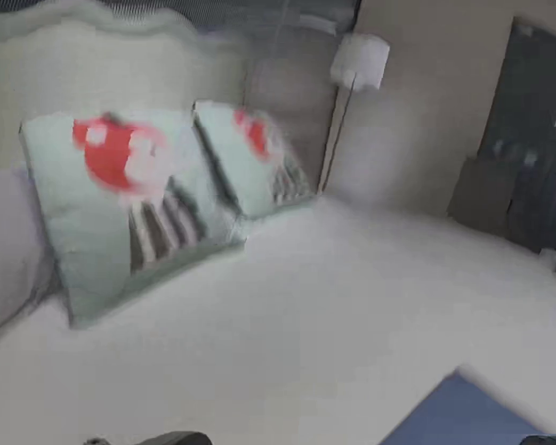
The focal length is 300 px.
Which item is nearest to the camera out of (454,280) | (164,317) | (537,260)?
(164,317)

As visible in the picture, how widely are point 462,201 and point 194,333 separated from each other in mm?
1803

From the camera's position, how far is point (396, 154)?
257.7 centimetres

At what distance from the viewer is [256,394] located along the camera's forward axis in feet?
1.06

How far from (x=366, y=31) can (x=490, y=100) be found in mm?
1289

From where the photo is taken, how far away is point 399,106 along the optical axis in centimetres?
249.0

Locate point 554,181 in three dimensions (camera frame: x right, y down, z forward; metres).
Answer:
(2.411, -0.553, 1.960)

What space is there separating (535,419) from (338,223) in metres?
0.77

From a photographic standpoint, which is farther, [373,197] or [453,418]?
[373,197]

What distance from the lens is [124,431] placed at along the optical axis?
0.848ft

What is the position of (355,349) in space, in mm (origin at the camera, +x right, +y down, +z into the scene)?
(109, 186, 405)

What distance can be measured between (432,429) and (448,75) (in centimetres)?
283.9

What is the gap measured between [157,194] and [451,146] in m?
2.56

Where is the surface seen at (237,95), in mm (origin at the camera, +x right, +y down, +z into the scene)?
(-222, -614, 1430)

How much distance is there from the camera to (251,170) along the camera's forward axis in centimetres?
93.3

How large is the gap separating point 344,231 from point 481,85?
2.34 metres

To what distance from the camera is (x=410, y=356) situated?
389mm

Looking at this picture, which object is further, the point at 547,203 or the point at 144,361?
the point at 547,203

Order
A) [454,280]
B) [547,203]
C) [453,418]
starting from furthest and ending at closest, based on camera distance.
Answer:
[547,203] → [454,280] → [453,418]

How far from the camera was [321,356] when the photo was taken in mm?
390

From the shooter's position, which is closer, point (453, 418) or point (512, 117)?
point (453, 418)

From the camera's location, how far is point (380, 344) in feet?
1.37

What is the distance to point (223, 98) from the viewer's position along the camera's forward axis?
134.9cm
